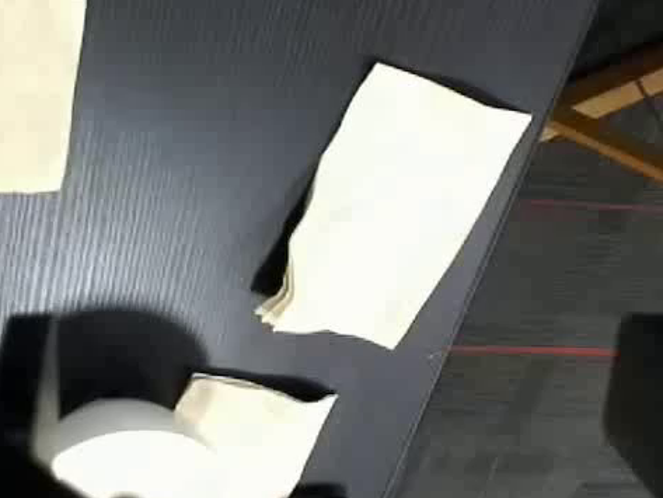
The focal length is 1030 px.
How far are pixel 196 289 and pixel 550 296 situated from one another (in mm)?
1259

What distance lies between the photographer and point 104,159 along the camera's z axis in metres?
0.519

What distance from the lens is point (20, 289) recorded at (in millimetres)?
545

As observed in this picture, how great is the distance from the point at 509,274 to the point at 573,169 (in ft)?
0.647

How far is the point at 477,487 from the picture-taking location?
2.003 meters

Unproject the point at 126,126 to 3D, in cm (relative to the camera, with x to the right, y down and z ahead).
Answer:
(-10.3, -6.2, 51.3)

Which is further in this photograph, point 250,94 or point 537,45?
point 537,45

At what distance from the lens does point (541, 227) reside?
5.501 feet

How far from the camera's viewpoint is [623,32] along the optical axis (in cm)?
152.3

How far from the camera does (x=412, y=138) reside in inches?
22.56

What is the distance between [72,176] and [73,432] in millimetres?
143

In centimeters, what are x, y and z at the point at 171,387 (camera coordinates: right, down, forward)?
(-9.7, 8.5, 62.0)

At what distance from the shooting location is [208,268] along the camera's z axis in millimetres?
579

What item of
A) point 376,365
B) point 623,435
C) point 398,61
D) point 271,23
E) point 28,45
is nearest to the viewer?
point 623,435

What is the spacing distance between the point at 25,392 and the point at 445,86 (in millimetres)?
461

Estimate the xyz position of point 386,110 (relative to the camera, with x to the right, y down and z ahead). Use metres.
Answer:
(0.027, -0.074, 0.559)

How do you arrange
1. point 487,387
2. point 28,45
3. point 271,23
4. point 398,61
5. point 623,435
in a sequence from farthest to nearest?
point 487,387
point 398,61
point 271,23
point 28,45
point 623,435

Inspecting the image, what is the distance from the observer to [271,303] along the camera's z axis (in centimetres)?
60.6

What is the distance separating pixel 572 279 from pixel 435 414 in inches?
12.89

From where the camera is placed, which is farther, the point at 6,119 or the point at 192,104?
the point at 192,104

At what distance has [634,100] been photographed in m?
1.537

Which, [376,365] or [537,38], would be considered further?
[376,365]

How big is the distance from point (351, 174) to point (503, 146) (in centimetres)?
8.7
